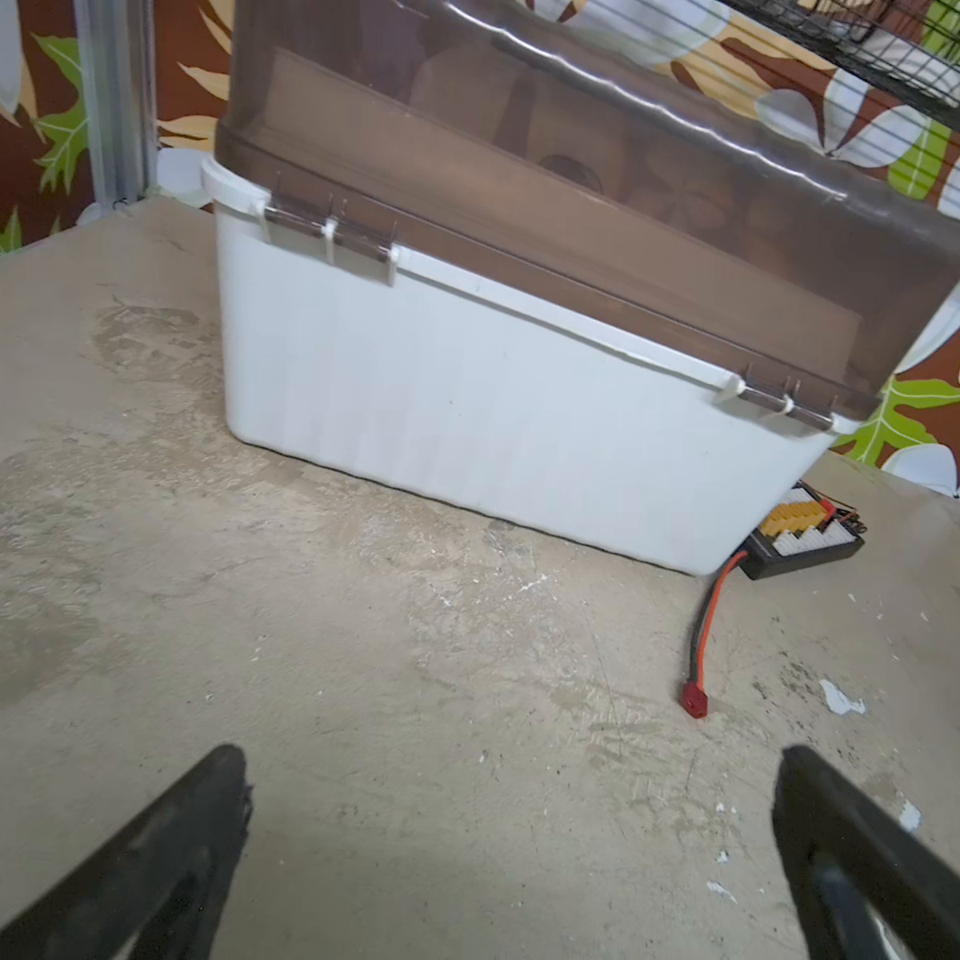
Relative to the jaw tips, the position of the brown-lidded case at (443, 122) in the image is higher.
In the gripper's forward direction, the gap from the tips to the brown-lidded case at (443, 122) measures 179 millimetres.
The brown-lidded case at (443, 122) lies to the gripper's left.
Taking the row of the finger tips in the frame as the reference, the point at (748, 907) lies below it.
